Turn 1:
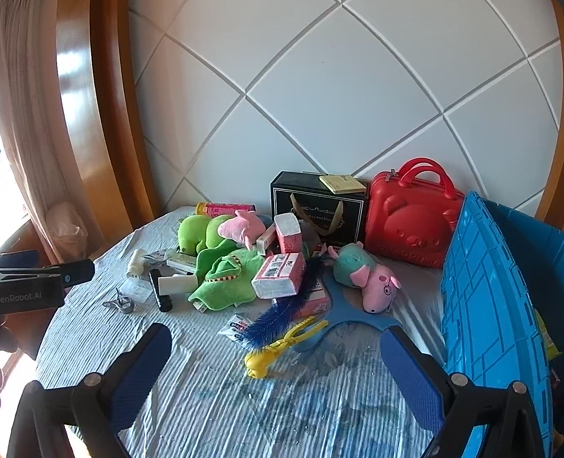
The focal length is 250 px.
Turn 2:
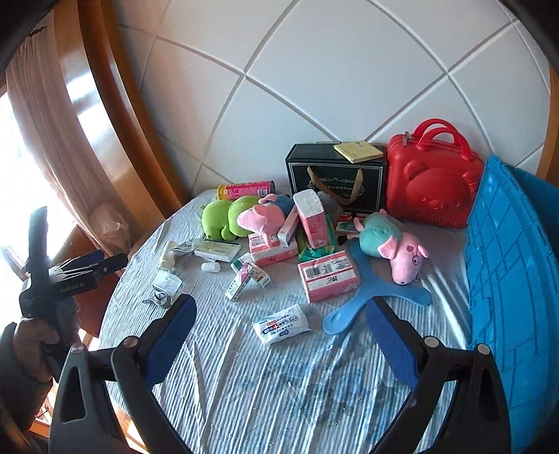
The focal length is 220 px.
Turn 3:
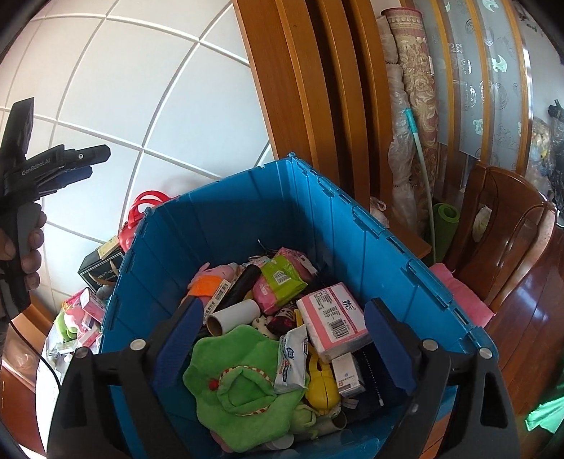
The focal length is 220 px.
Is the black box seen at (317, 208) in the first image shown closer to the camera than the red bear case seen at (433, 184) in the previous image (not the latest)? No
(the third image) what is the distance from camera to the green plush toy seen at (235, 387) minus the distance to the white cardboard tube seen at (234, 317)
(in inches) -3.2
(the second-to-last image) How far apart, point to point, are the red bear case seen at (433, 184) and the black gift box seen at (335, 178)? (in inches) 10.7
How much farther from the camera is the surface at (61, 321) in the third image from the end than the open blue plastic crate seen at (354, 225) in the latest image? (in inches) 8.1
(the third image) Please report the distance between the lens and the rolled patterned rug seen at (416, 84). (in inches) 26.6
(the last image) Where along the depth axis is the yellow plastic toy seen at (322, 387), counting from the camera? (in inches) 9.7
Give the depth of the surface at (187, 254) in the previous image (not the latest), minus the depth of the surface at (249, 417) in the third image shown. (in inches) 15.5
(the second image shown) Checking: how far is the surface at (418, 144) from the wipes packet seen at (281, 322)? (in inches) 20.8
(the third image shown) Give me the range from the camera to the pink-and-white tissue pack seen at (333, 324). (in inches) 11.6
